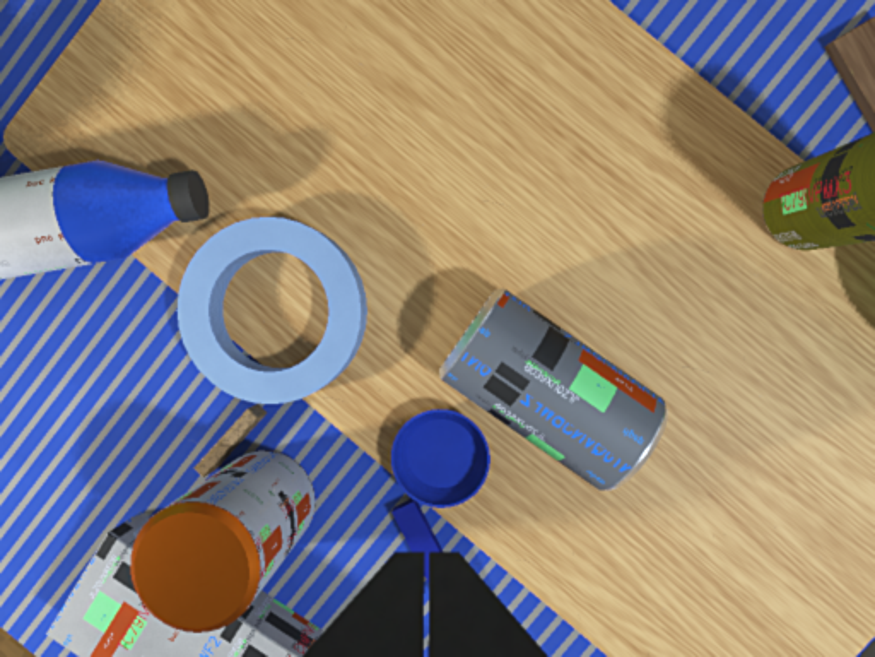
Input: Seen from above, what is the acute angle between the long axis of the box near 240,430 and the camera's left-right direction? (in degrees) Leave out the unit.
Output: 47
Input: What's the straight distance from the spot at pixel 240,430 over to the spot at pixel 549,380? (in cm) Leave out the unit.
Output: 20
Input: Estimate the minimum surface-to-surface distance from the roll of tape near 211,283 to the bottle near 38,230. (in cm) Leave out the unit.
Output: 1
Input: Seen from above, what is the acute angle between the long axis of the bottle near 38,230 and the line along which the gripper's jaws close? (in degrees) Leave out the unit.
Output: 10
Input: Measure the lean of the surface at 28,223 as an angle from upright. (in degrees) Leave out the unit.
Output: 79
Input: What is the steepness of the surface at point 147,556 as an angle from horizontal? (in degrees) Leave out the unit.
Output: 0
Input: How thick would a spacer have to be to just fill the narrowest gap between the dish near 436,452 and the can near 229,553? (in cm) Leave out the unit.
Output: 6
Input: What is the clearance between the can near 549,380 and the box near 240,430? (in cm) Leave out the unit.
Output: 12
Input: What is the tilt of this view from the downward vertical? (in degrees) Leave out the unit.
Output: 4
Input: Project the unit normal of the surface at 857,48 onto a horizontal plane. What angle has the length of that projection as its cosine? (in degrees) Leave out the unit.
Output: 90
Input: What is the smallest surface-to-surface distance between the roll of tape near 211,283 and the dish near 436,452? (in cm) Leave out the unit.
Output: 5
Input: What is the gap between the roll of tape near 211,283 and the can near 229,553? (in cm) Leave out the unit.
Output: 3
